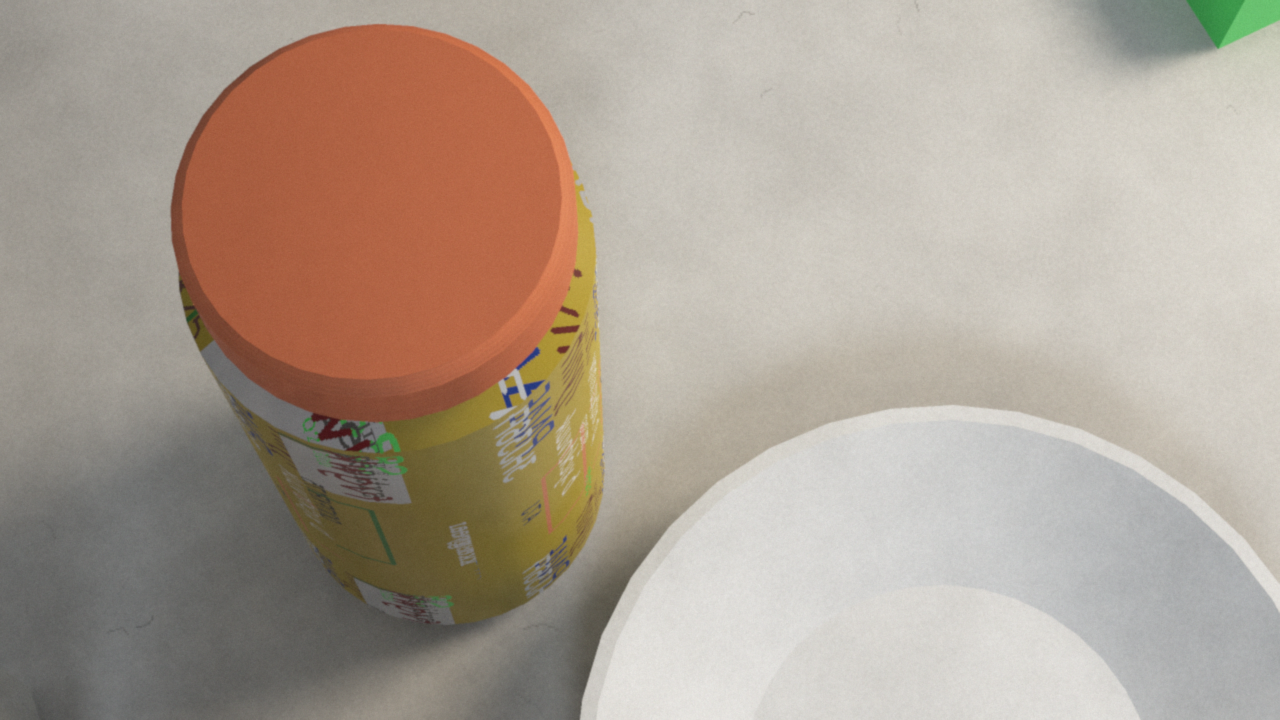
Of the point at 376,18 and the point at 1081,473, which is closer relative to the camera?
the point at 1081,473

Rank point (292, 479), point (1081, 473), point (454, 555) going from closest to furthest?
point (292, 479) → point (454, 555) → point (1081, 473)

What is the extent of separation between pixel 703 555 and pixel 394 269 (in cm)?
13.4

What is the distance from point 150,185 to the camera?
1.516ft

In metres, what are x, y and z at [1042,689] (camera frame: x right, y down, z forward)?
(0.078, 0.064, 0.424)

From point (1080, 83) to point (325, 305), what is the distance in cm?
22.5

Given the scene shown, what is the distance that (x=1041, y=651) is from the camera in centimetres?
42.6

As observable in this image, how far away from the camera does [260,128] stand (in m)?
0.309

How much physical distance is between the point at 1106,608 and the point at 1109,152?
0.101m

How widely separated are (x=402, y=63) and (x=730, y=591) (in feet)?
0.485

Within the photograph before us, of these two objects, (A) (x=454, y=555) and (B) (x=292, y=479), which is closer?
(B) (x=292, y=479)

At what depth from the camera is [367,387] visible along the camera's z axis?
298mm

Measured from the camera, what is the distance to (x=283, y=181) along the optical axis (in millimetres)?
307

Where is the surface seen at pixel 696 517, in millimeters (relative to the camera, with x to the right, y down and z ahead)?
(11, 30, 416)

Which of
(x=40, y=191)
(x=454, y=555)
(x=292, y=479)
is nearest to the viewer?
(x=292, y=479)

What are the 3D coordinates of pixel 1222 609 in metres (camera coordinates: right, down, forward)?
(0.111, 0.048, 0.416)

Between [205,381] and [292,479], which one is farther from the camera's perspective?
[205,381]

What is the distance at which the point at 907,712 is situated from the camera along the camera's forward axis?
0.422m

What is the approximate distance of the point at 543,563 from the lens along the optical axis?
40.8 cm

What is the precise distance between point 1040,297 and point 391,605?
0.488 feet

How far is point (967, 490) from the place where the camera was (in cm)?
42.6

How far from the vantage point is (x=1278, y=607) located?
411 millimetres
